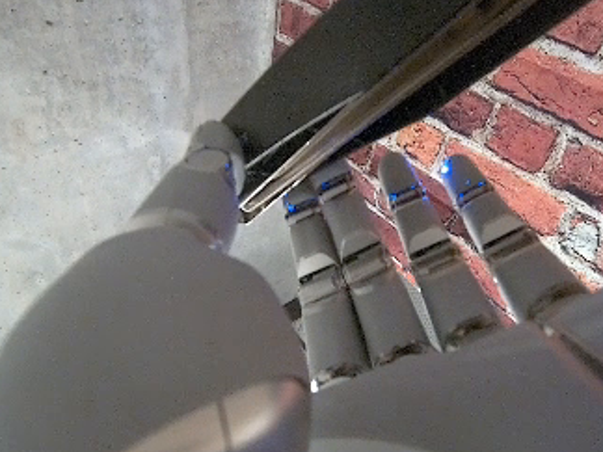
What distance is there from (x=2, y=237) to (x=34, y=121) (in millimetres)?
216

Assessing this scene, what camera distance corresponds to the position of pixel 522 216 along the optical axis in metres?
0.556

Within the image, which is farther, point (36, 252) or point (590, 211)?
point (36, 252)

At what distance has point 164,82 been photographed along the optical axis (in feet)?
2.777

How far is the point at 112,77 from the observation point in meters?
0.783

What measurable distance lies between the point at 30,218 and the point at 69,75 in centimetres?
26.2

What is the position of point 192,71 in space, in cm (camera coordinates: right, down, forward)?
(-21.5, -28.0, 87.0)

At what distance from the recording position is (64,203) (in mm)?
841

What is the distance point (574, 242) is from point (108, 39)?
776 millimetres

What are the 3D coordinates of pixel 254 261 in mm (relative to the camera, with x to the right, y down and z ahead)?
(-146, 106, 1308)

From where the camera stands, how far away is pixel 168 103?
0.871 m

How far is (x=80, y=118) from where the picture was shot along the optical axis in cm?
78.4

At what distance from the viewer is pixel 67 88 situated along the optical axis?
2.450 ft

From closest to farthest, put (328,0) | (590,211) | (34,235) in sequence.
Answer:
(590,211)
(328,0)
(34,235)

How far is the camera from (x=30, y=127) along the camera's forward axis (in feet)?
2.437

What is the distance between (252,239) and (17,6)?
73.2 cm

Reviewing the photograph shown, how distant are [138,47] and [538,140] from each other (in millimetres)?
674

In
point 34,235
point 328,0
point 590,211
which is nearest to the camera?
point 590,211

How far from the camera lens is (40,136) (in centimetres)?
75.9

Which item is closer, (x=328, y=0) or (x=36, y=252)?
(x=328, y=0)

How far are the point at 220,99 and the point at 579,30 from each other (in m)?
0.688

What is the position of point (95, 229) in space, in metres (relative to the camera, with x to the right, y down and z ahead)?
(-0.434, 0.011, 0.913)
